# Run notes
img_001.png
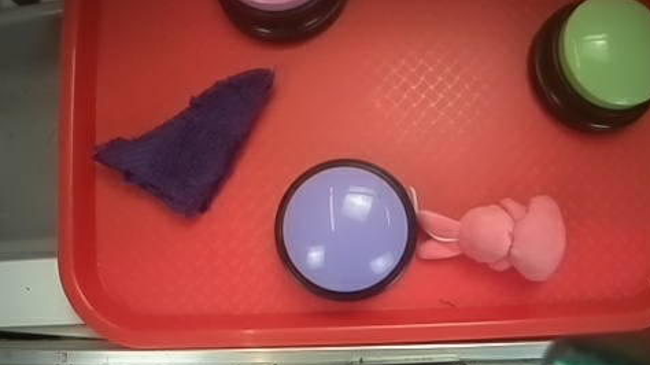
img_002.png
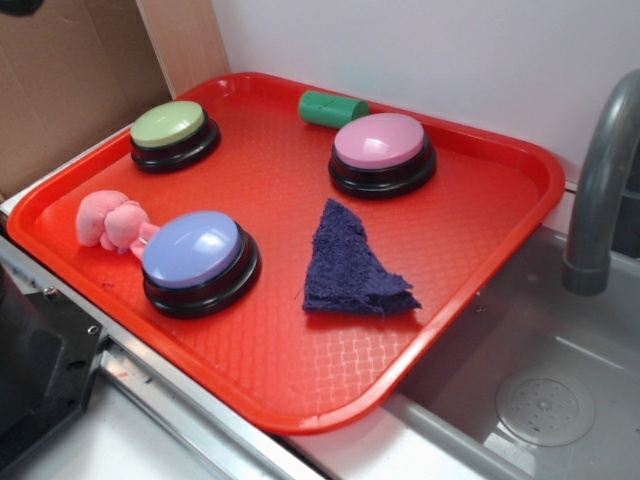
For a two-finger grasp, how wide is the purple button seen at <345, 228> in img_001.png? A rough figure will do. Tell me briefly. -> I'd say 8 centimeters.
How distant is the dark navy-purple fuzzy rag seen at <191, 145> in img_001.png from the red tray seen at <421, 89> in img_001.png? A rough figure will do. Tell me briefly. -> Just about 15 centimeters.
